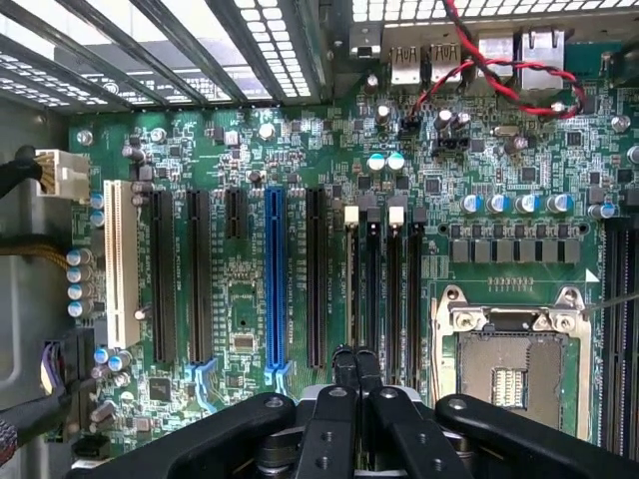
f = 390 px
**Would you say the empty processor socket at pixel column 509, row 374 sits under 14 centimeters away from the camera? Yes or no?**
no

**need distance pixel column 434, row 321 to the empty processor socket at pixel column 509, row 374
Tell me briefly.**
Around 4.6 centimeters.

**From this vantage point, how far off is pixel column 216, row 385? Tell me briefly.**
Depth: 21.1 centimeters.

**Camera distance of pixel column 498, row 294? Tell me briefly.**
Maybe 19.4 centimeters.

